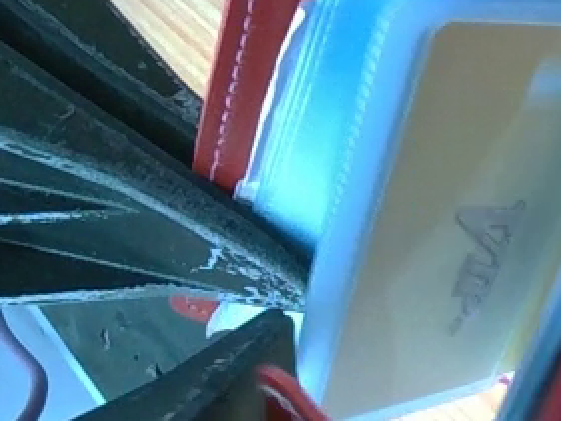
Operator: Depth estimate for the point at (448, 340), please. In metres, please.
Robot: 0.14 m
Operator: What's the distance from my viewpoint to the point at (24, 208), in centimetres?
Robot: 16 cm
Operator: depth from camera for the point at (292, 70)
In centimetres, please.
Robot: 13 cm
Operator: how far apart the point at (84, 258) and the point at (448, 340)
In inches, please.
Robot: 3 in
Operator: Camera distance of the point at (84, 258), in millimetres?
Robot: 174 mm
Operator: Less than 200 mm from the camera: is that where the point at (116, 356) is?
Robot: nope
